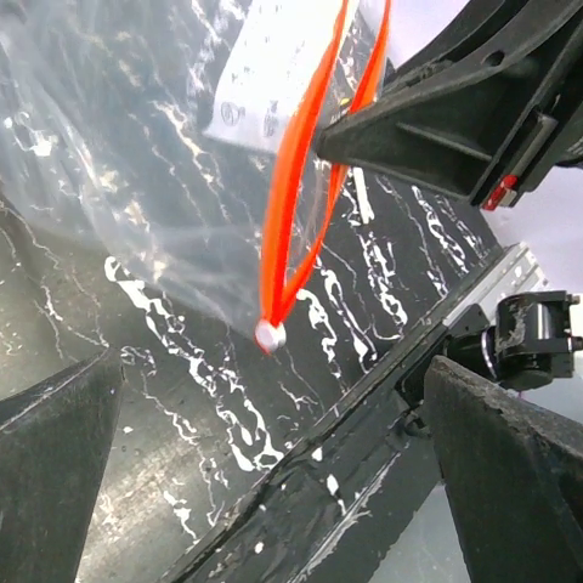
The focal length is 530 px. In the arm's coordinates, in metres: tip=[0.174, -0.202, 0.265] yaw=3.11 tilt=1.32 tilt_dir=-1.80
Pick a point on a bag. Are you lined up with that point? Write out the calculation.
Bag: at (156, 97)
Going straight down, the gripper lands at: (43, 441)
Gap right in the image ≈ 0.050 m
Gap up in the image ≈ 0.310 m
Image right, in the arm's axes = (cos(yaw), sin(yaw)) = (cos(3.11), sin(3.11)) = (-1.000, 0.032)
Image up, in the arm's axes = (-sin(yaw), cos(yaw)) = (-0.032, -1.000)
Move = gap right * image right + gap up * image up = 0.050 * (-1.000, 0.032) + 0.310 * (-0.032, -1.000) = (-0.060, -0.308) m
Goal = tip + move = (0.174, -0.202) + (-0.060, -0.308) = (0.114, -0.510) m
Distance to move = sqrt((-0.060)^2 + (-0.308)^2) = 0.314 m
Lined up (within 0.02 m)? 0.314 >= 0.02, so no
